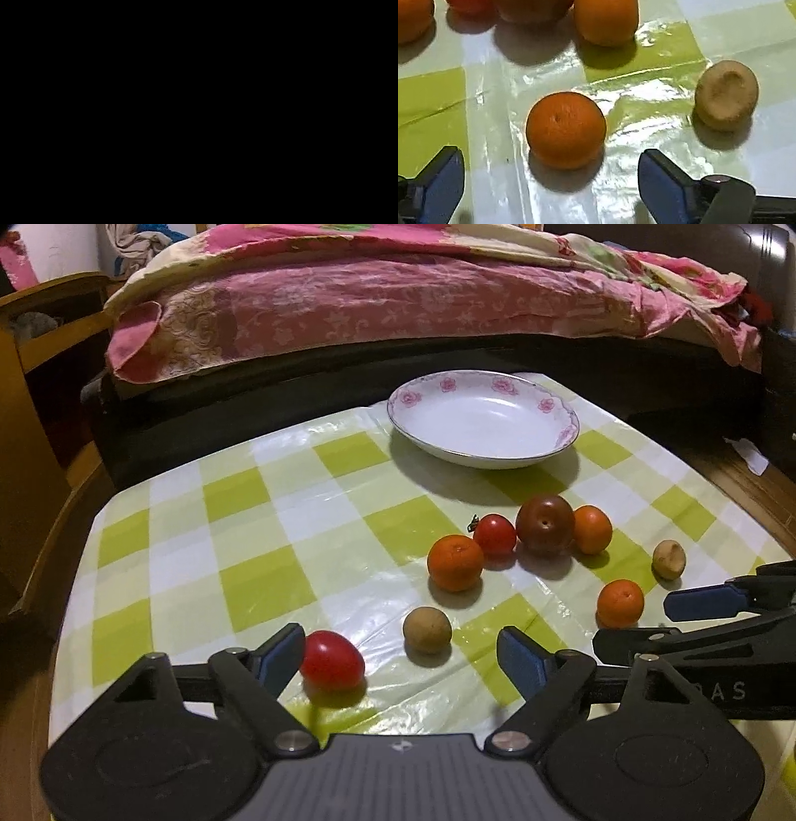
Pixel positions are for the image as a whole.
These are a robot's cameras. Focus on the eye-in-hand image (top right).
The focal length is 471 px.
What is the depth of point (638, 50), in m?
0.220
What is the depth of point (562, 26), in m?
0.232
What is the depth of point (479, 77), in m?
0.220
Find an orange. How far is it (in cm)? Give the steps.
Location: (565, 130)
Edge pixels: (524, 131), (606, 131)
Apparent size = 606 − 524 = 82 px
True size ≈ 3.2 cm
Distance from the camera = focal length × true size / apparent size = 471 × 3.2 / 82 = 18.4 cm
